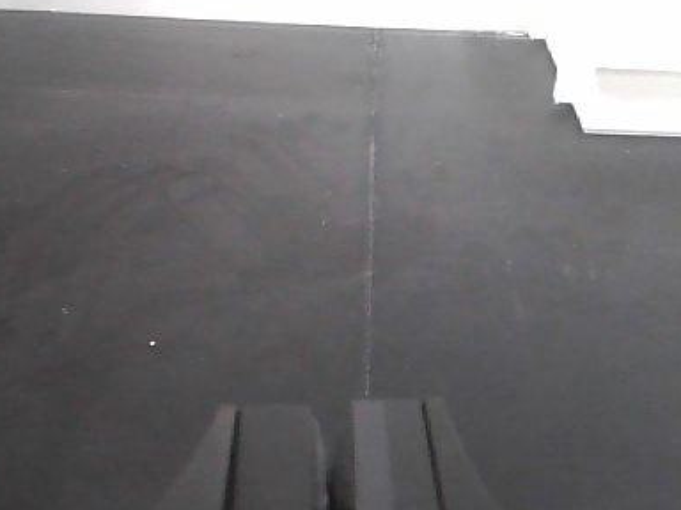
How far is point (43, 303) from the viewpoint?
396 millimetres

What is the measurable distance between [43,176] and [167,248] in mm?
111

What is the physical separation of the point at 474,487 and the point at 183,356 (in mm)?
286

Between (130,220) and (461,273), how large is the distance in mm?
175

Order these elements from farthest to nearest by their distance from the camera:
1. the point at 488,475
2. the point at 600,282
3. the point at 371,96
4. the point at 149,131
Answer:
the point at 371,96 → the point at 149,131 → the point at 600,282 → the point at 488,475

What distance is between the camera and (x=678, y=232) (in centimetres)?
46.6

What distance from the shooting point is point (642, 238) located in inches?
18.13

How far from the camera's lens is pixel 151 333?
0.38 meters

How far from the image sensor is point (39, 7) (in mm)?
751

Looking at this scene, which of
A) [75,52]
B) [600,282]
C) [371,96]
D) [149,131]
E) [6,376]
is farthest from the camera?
[75,52]

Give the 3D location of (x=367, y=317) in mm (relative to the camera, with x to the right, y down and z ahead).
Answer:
(13, 28, 393)

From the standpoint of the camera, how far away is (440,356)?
1.224ft

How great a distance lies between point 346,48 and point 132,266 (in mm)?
332

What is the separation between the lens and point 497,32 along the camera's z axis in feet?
2.42

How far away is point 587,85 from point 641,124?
1.71 inches

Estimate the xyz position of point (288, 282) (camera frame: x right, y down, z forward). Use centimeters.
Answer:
(-2.5, 1.3, 41.5)

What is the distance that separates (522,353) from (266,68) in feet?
1.16

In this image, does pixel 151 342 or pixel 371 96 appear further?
pixel 371 96

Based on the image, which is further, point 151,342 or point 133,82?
point 133,82

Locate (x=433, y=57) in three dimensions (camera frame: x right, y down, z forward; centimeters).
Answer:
(7.2, -15.3, 67.8)

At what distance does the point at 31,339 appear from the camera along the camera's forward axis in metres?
0.37

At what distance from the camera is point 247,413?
0.359ft

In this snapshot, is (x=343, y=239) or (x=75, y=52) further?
(x=75, y=52)
